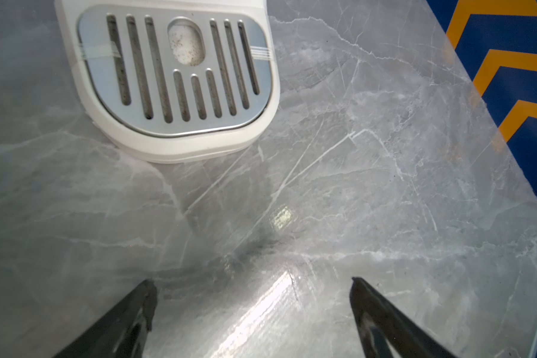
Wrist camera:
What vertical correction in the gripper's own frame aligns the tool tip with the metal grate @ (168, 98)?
Up 74 millimetres
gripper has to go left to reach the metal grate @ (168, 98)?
Yes
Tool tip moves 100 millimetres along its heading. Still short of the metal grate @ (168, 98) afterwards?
No
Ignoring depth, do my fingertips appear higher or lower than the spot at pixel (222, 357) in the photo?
Higher
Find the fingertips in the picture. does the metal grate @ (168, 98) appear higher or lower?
Higher
